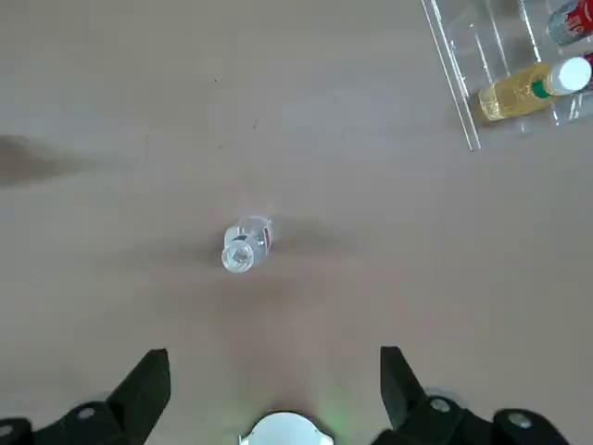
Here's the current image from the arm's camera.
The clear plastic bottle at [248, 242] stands 19cm high.
